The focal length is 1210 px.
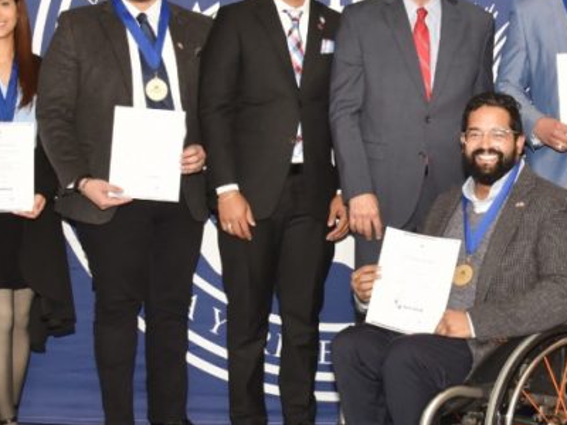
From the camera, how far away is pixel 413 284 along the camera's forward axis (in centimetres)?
322

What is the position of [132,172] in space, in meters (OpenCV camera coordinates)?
(-0.48, -0.13, 3.89)

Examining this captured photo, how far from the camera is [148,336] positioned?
4.20m

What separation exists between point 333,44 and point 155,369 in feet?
4.16

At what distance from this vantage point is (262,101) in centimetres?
393

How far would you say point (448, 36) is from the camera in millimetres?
3827

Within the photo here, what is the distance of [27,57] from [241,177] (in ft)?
2.62

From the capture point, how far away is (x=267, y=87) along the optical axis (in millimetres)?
3919

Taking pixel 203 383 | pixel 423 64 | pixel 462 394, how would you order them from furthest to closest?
1. pixel 203 383
2. pixel 423 64
3. pixel 462 394

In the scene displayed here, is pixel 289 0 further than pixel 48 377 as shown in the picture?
No

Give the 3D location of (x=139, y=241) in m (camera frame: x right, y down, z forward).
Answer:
(-0.47, 0.09, 4.04)

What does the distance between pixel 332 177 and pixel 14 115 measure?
105cm

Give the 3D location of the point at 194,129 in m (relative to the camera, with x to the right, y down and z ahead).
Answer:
(-0.29, -0.28, 4.04)

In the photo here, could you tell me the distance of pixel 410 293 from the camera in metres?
3.22

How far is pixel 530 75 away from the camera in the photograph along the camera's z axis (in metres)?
3.94

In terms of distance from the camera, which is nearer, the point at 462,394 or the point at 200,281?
the point at 462,394

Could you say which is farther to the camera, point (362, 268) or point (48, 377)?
point (48, 377)

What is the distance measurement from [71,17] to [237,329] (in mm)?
1170

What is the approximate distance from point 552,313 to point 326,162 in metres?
1.09

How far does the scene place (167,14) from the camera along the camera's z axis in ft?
13.3

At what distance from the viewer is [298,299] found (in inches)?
159

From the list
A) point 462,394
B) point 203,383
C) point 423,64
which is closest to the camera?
point 462,394

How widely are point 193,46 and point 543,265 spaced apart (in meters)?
1.47
